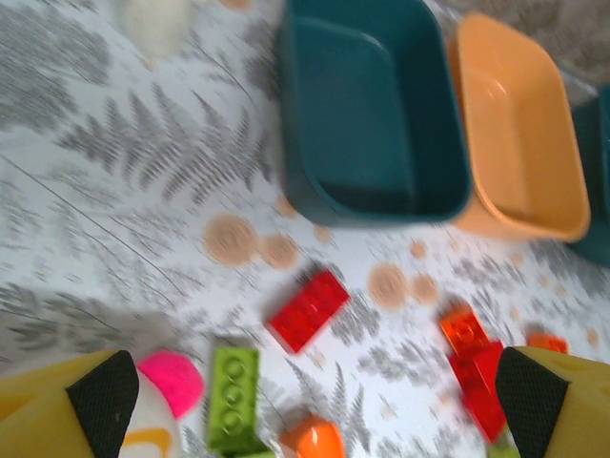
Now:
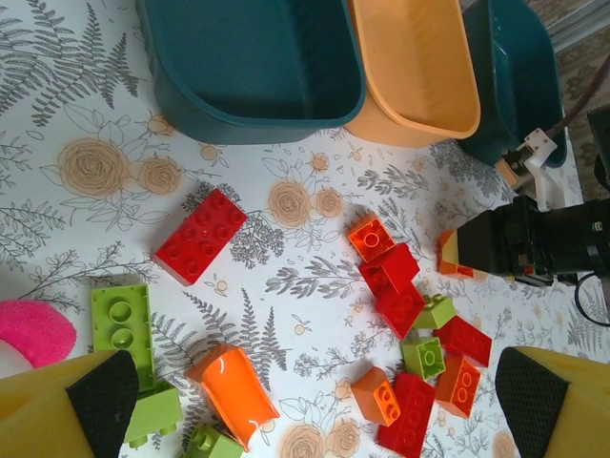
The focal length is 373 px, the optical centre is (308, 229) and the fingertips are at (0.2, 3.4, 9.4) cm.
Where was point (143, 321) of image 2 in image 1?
[251, 382]
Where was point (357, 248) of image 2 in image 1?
[449, 338]
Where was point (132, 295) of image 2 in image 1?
[245, 356]
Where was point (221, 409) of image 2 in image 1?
out of view
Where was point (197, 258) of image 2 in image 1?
[303, 330]
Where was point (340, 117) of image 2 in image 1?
[442, 213]
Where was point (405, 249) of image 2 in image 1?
[499, 346]
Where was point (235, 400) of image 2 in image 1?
out of view
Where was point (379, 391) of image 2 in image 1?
out of view
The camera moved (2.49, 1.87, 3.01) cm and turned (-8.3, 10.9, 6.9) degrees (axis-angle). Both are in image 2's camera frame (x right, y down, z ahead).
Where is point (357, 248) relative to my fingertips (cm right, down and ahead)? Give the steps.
Same point in image 1: (449, 338)
Lens distortion: small
With the camera's turn undone = (449, 338) rotated by (8.3, -10.9, -6.9) degrees = (378, 265)
Parallax in x = 378 - 357 = 21 px
Pixels from centre = 378 - 308 = 70 px
Depth = (focal length * move right - pixels from centre * move ahead) / parallax = (373 * 2.49 - 70 * 3.01) / 21 = (928.77 - 210.7) / 21 = 718.07 / 21 = 34.2 cm
Right of the camera = (x - centre x) * depth / focal length = (357 - 308) * 34.2 / 373 = 4.5 cm
Down from the camera = (y - centre y) * depth / focal length = (248 - 229) * 34.2 / 373 = 1.7 cm
Offset = (right, down, depth) - fingertips = (4.5, 1.7, 34.2) - (0.2, 3.4, 9.4) = (4.3, -1.7, 24.8) cm
If I closed now, would that point be between the fingertips? no
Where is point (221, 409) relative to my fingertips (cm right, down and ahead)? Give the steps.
Same point in image 1: out of view, so can't triangulate
Depth ~ 22.7 cm
Right of the camera = (x - centre x) * depth / focal length = (221 - 308) * 22.7 / 373 = -5.3 cm
Down from the camera = (y - centre y) * depth / focal length = (409 - 229) * 22.7 / 373 = 11.0 cm
Offset = (right, down, depth) - fingertips = (-5.3, 11.0, 22.7) - (0.2, 3.4, 9.4) = (-5.5, 7.6, 13.3) cm
If I closed now, would that point be between the fingertips? no
